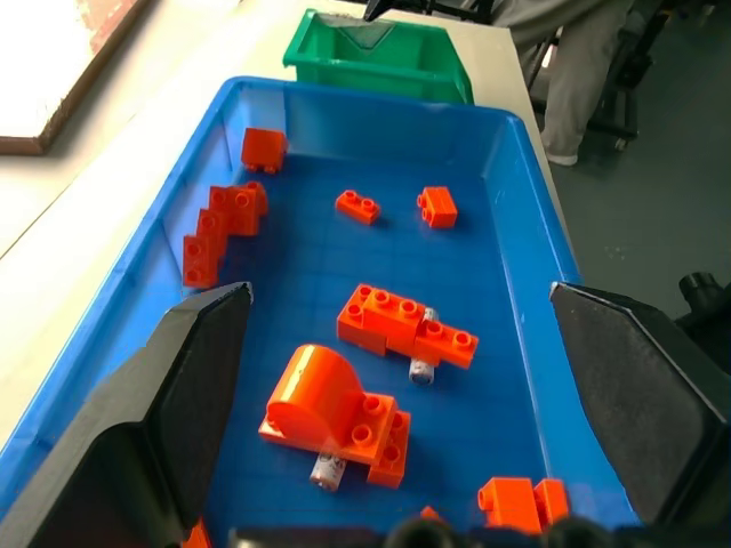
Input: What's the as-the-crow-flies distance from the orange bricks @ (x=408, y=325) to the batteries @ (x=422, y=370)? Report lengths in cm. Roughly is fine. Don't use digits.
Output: three centimetres
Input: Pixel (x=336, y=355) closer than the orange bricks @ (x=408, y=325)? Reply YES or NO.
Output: YES
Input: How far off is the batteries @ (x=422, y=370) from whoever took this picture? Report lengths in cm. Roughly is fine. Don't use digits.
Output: twenty-four centimetres
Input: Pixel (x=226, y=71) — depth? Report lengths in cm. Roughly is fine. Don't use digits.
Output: forty-six centimetres
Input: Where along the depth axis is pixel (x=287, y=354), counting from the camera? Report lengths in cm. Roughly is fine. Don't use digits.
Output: twenty-five centimetres
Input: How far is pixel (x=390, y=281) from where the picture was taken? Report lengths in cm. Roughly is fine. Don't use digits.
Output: twenty-nine centimetres
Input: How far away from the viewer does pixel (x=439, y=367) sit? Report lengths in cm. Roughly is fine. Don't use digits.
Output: twenty-five centimetres
